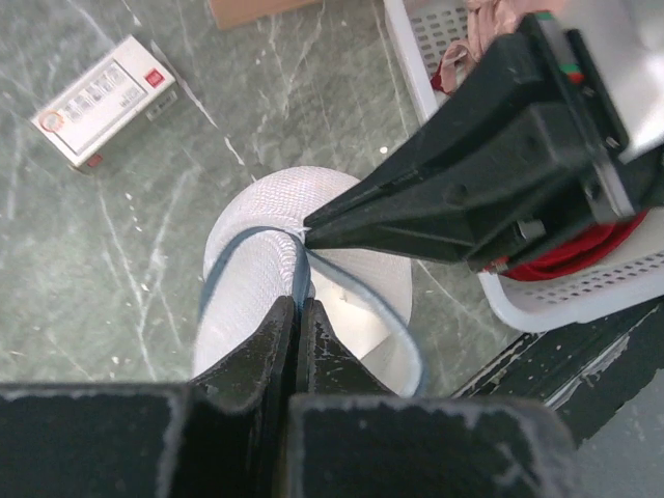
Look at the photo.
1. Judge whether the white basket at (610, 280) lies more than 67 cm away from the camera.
no
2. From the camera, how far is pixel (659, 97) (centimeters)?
13.0 cm
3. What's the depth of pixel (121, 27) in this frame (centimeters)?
40.7 cm
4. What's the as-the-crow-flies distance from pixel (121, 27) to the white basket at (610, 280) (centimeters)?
47.4 cm
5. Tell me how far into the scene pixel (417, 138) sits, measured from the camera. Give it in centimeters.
18.5 cm
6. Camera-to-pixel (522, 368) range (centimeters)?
43.0 cm
